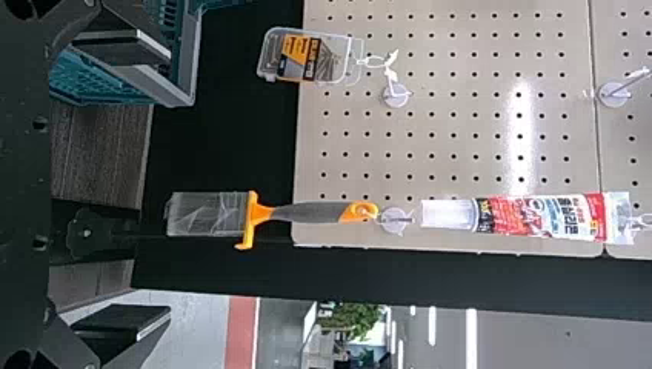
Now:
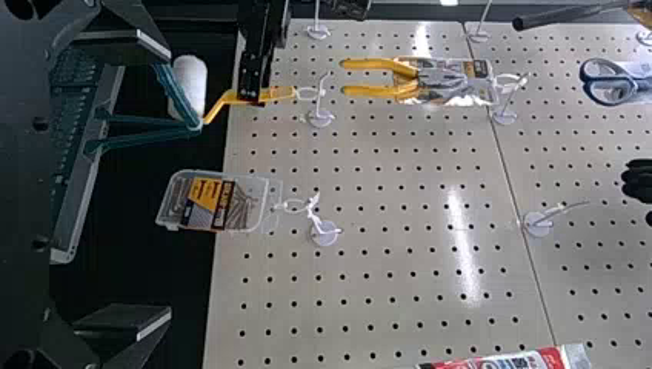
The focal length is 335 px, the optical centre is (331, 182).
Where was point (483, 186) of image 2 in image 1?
[562, 55]
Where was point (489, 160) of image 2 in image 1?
[575, 27]
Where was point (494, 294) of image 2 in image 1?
[551, 158]
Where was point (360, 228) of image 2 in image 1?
[429, 92]
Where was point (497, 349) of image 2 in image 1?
hidden
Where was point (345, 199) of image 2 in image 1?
[417, 64]
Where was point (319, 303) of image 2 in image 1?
[388, 155]
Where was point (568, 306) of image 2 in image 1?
[624, 173]
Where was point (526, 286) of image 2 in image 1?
[586, 153]
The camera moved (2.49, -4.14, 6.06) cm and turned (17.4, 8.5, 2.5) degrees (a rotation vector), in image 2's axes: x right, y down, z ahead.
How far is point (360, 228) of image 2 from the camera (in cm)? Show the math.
Same point in image 1: (429, 92)
Lens distortion: small
Without the rotation = (429, 92) rotated by (-17.4, -8.5, -2.5) degrees = (373, 194)
Shift in y = 194 - 228 = -34 px
Pixels from centre = 194 - 182 = 12 px
Depth = (focal length * move down - pixels from centre * move ahead) / shift = (335 * (-4.14) - 12 * 6.06) / (-34) = (-1386.9 - 72.72) / (-34) = -1459.62 / (-34) = 42.9 cm
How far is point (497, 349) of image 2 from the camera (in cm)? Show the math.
Same point in image 1: hidden, so can't triangulate
Depth by eye ~ 38.0 cm
